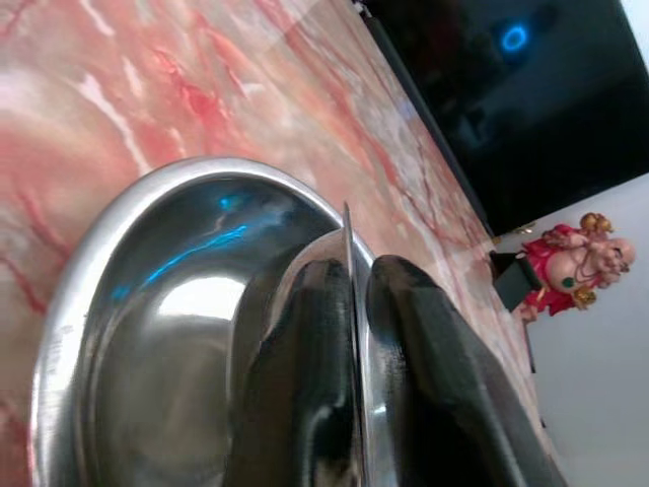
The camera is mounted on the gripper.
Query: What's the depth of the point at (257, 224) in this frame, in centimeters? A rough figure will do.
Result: Approximately 18cm.
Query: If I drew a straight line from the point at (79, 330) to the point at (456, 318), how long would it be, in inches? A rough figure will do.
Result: Estimated: 3in.
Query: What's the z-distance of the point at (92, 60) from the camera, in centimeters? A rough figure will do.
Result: Roughly 18cm.
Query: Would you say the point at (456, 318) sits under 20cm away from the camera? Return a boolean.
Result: True
